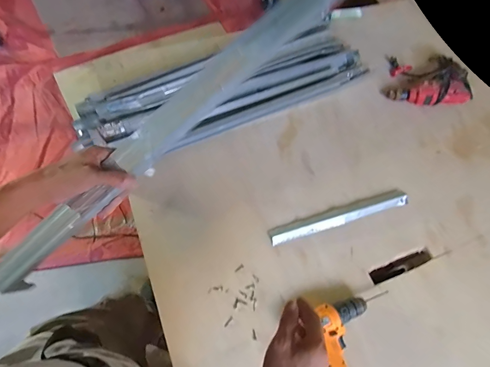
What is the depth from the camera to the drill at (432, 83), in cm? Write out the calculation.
Opposite edges: (380, 91), (470, 87)
Real size across the view ≈ 29.2 cm
Apparent size = sqrt((470 - 380)^2 + (91 - 87)^2) = 90 px
Focal length ≈ 320 px
Depth = focal length * real size / apparent size = 320 * 29.2 / 90 = 103.8 cm
